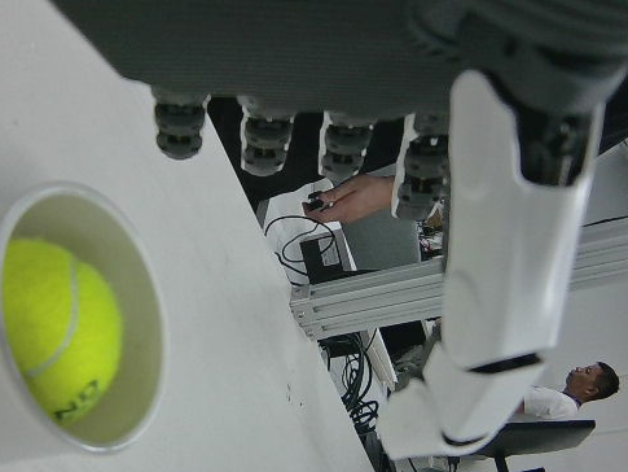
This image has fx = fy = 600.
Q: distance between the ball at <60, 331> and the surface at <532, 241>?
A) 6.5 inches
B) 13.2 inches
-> A
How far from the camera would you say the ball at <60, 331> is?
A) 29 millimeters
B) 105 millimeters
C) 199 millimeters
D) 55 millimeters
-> C
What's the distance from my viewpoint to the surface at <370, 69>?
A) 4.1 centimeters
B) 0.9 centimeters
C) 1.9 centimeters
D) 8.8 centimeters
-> D
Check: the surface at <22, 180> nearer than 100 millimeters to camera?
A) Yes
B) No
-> B
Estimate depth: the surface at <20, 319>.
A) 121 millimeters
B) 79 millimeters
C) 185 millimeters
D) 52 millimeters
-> C
